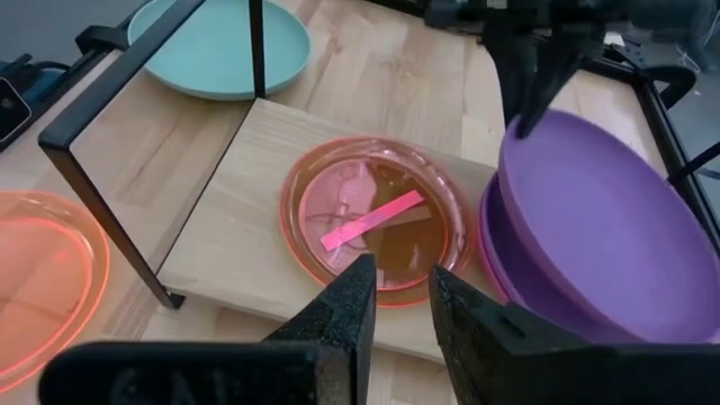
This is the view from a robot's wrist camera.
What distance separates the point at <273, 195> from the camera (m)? 0.292 meters.
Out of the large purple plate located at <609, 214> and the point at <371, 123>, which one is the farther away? The point at <371, 123>.
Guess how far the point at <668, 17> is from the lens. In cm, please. 19.7 centimeters.
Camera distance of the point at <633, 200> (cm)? 31.7 centimeters.
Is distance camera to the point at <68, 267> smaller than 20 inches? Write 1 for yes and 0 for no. 1
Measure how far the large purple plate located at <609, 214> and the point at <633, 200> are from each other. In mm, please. 31 millimeters.
